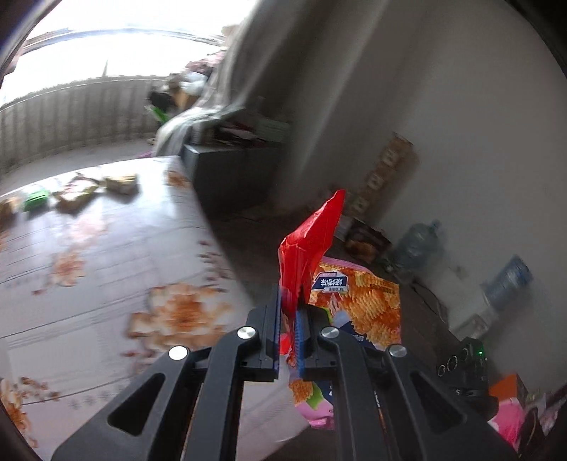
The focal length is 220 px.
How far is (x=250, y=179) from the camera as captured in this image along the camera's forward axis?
3.742 feet

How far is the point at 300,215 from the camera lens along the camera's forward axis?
1.50m

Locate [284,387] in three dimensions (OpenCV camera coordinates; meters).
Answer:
(0.001, 0.183, 0.225)

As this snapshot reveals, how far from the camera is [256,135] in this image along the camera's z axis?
3.440ft

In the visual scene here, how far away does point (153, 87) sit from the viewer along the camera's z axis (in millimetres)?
1332

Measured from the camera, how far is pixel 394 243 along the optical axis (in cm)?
159.1

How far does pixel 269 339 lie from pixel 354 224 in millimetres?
1361

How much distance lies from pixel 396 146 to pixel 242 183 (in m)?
1.00

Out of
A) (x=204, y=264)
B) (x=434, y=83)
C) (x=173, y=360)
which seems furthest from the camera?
(x=434, y=83)

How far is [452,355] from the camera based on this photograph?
3.326 feet

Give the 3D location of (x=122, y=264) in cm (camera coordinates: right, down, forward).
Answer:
(-23.6, 3.7, 25.5)

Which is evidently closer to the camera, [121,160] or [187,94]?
[187,94]

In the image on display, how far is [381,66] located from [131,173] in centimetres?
144.2

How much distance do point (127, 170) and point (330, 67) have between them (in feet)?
3.79

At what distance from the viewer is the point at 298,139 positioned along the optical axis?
119.9 cm

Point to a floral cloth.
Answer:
(88, 248)

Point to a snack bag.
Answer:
[365,304]

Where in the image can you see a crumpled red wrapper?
[312,241]

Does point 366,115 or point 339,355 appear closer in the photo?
point 339,355

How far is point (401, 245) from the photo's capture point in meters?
1.40
